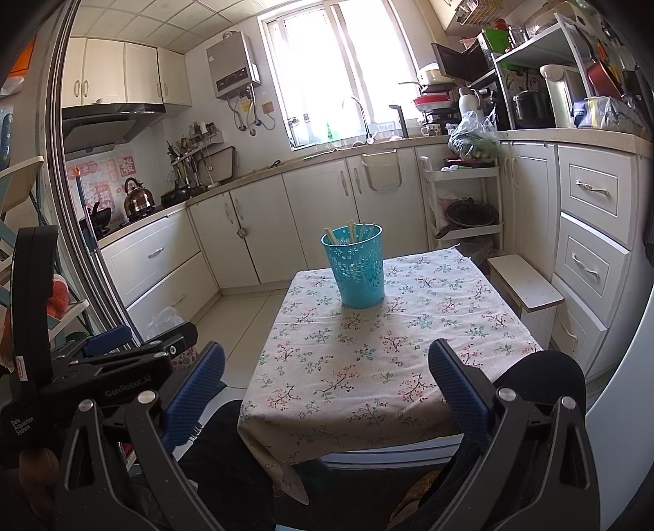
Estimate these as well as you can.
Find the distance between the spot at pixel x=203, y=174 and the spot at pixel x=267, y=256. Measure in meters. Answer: 1.0
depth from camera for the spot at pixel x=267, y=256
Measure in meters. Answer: 1.6
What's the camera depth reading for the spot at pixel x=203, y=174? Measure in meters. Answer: 1.8
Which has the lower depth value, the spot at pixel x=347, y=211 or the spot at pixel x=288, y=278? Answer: spot at pixel x=347, y=211
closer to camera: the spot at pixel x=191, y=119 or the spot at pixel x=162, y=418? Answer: spot at pixel x=162, y=418
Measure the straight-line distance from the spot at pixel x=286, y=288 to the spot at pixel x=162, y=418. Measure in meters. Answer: 1.6
